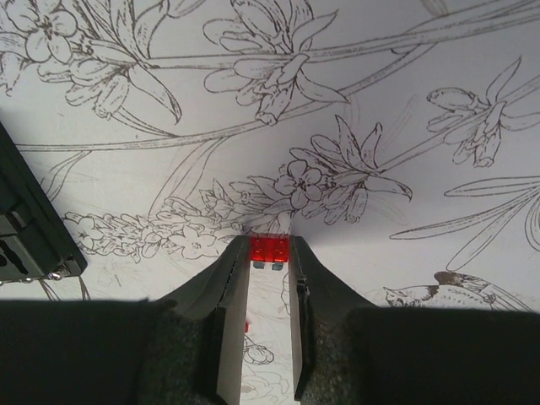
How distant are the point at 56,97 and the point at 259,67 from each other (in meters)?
0.073

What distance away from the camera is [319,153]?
0.127 meters

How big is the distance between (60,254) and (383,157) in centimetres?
14.3

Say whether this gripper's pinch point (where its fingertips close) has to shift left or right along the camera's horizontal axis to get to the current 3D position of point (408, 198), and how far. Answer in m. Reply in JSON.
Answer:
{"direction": "right", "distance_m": 0.062}

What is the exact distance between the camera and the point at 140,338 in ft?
0.104

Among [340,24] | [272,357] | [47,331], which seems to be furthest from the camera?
[272,357]

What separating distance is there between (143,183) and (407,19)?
0.367 ft

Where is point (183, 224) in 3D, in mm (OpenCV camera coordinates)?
(-39, 9, 147)

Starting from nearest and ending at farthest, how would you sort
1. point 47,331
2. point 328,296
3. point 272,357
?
point 47,331, point 328,296, point 272,357

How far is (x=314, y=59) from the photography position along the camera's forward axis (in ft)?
0.355

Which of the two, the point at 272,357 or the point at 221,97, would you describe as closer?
the point at 221,97

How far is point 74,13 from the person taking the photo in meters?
0.102

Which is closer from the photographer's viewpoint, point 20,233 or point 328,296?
point 328,296

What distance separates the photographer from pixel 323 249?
0.154 metres

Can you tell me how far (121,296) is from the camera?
0.174 metres

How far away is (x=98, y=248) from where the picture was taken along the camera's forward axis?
0.155m

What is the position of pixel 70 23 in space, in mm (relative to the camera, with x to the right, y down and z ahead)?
(-64, -57, 103)

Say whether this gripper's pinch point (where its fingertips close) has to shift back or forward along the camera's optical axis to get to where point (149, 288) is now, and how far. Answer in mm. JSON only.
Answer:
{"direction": "forward", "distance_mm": 21}

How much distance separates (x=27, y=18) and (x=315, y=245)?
13.3 centimetres

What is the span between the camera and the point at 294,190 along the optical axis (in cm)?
13.6

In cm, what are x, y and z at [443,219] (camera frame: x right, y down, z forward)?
(7.4, 0.7, 14.3)

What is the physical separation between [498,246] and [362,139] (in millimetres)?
88

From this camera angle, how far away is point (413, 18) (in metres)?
0.101

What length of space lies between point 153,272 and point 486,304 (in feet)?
0.569

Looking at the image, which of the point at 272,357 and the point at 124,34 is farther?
the point at 272,357

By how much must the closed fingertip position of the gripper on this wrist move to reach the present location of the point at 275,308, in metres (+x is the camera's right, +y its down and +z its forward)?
(0.007, 0.037, 0.028)

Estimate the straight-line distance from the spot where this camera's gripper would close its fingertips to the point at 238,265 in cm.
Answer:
4.4
